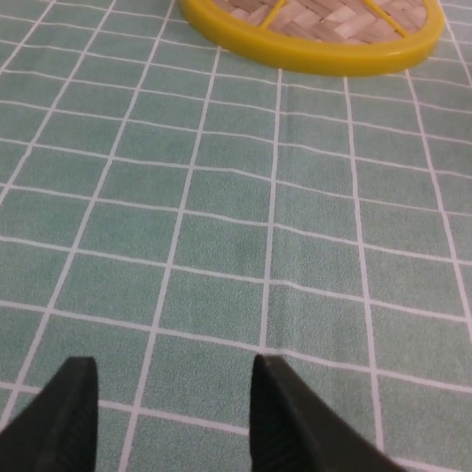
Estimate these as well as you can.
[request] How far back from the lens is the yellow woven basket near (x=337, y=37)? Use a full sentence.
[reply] The camera is separated from the yellow woven basket near (x=337, y=37) by 448 mm.
